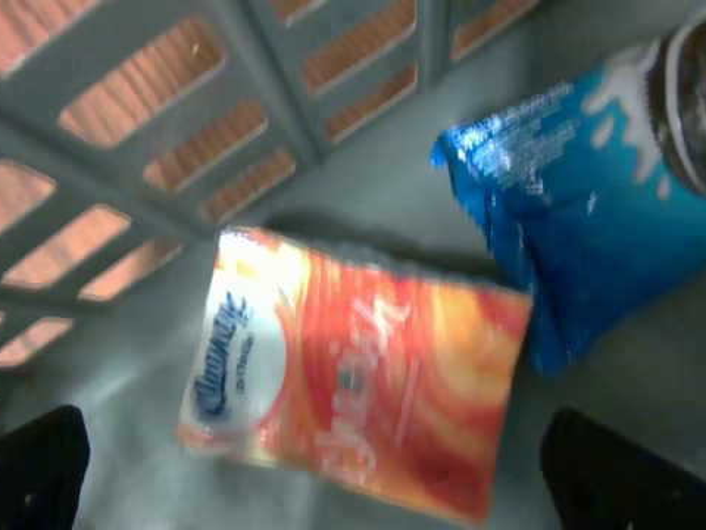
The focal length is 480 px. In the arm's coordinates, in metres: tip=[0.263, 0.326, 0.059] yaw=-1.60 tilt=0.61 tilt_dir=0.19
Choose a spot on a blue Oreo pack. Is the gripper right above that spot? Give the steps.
Blue Oreo pack: pixel (617, 175)
Where the gripper would land: (311, 427)
Offset right in the image ≈ 0.066 m
Offset up in the image ≈ 0.054 m
Image right, in the arm's axes = (cos(yaw), sin(yaw)) = (cos(-1.60), sin(-1.60)) = (-0.029, -1.000)
Image up, in the arm's axes = (-sin(yaw), cos(yaw)) = (1.000, -0.029)
Move = offset right × image right + offset up × image up = 0.066 × (-0.029, -1.000) + 0.054 × (1.000, -0.029) = (0.052, -0.068) m
Target = tip + move = (0.263, 0.326) + (0.052, -0.068) = (0.315, 0.258) m
Length of the move = √(0.052² + (-0.068)²) = 0.086 m
Lined up (within 0.02 m)? 0.086 ≥ 0.02, so no
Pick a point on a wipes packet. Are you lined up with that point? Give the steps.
Wipes packet: pixel (347, 384)
Where the gripper would land: (311, 427)
Offset right in the image ≈ 0.008 m
Offset up in the image ≈ 0.009 m
Image right, in the arm's axes = (cos(yaw), sin(yaw)) = (cos(-1.60), sin(-1.60)) = (-0.029, -1.000)
Image up, in the arm's axes = (-sin(yaw), cos(yaw)) = (1.000, -0.029)
Move = offset right × image right + offset up × image up = 0.008 × (-0.029, -1.000) + 0.009 × (1.000, -0.029) = (0.009, -0.008) m
Target = tip + move = (0.263, 0.326) + (0.009, -0.008) = (0.272, 0.318) m
Length of the move = √(0.009² + (-0.008)²) = 0.012 m
Lined up (within 0.02 m)? 0.012 < 0.02, so yes
